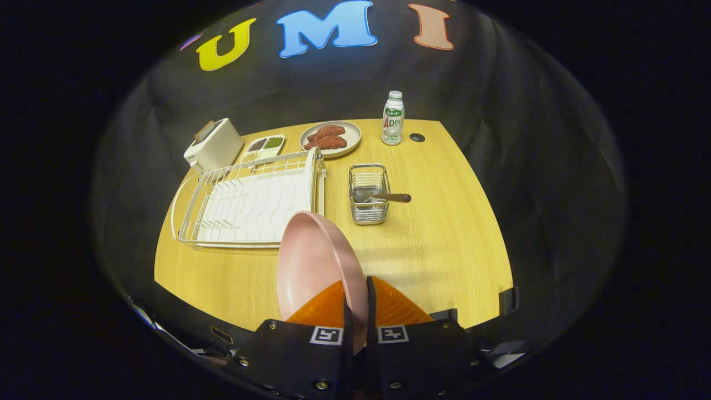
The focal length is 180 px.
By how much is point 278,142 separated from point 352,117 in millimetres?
313

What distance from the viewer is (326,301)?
10.1 cm

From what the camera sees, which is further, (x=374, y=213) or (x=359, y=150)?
(x=359, y=150)

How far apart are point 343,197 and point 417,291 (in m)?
0.290

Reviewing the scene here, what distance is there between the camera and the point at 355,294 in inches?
3.99

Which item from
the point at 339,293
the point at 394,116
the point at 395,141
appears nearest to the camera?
the point at 339,293

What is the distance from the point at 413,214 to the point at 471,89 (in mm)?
674

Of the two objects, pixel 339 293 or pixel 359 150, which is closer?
pixel 339 293

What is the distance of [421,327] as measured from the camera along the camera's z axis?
0.210 feet

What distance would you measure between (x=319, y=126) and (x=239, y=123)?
16.49 inches

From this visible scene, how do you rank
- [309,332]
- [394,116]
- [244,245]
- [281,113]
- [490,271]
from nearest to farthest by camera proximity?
[309,332]
[490,271]
[244,245]
[394,116]
[281,113]

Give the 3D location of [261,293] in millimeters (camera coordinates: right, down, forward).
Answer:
(-203, 201, 293)

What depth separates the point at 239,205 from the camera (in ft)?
1.394

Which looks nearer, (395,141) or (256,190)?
(256,190)

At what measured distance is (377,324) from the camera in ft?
0.250

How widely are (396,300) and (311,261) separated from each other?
142 millimetres

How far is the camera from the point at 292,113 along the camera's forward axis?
0.612 metres

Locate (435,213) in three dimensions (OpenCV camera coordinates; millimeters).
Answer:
(169, 15, 389)

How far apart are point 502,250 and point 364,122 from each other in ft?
2.193

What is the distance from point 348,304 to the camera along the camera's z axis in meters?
0.096

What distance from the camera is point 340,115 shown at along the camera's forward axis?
64.3 centimetres

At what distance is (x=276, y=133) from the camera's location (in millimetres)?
635

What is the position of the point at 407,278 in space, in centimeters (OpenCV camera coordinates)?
(8.5, 15.1, 30.5)
